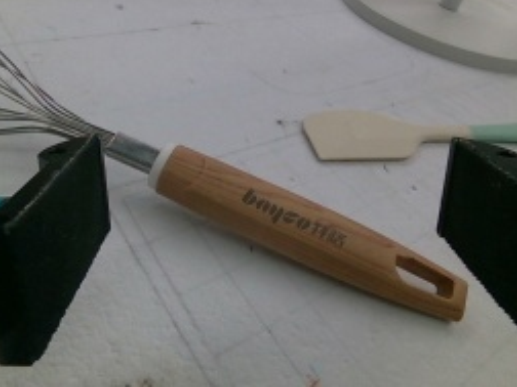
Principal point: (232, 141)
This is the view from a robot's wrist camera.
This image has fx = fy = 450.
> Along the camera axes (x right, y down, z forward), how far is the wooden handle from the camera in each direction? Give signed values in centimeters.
0.9, 2.5, 15.9
